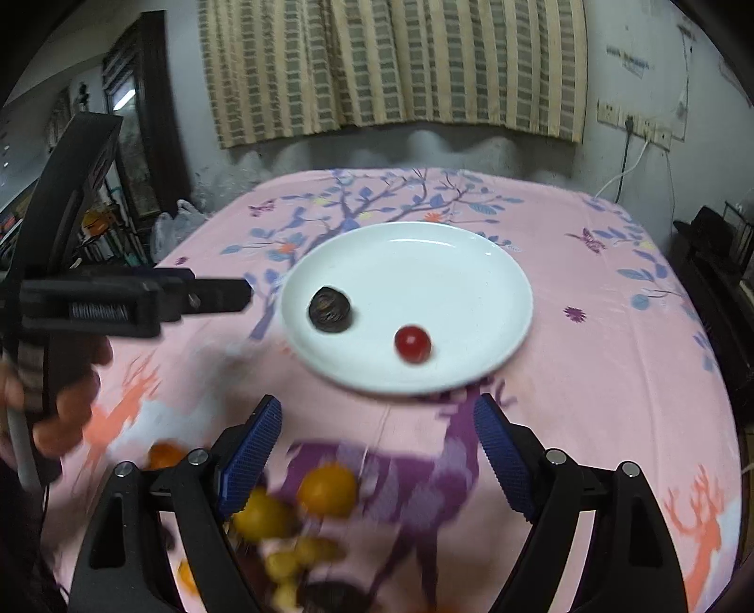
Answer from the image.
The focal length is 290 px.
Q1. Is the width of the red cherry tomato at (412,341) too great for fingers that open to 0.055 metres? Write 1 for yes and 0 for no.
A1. 0

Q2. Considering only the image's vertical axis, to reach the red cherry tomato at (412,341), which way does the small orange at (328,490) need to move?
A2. Up.

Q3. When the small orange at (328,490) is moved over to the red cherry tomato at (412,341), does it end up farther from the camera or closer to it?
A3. Farther.

